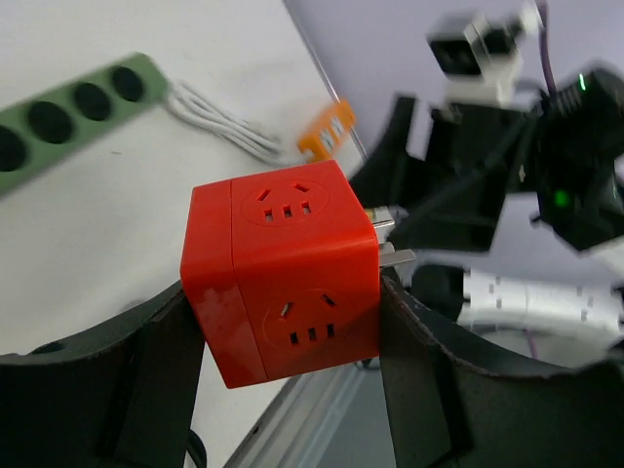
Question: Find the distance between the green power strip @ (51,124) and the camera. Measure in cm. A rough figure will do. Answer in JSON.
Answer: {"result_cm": 31}

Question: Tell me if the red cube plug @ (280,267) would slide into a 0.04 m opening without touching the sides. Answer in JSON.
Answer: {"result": false}

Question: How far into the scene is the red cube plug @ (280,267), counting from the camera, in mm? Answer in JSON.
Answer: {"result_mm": 110}

